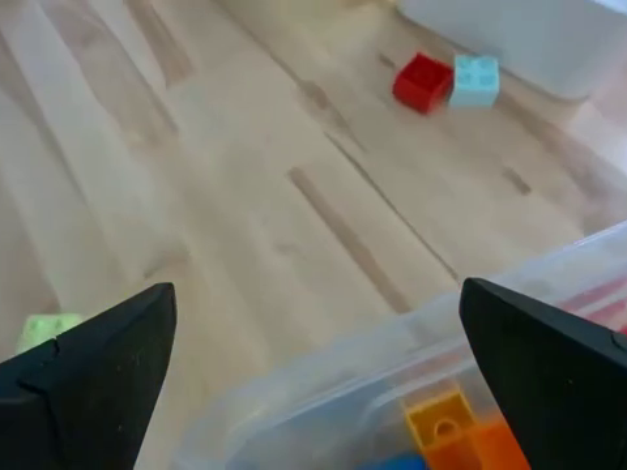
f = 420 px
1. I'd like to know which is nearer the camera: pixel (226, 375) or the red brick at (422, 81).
pixel (226, 375)
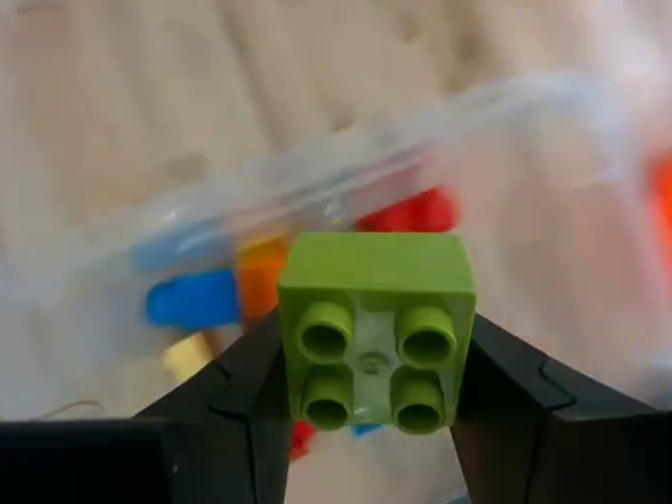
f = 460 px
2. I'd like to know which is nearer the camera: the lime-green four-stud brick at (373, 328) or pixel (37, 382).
lime-green four-stud brick at (373, 328)
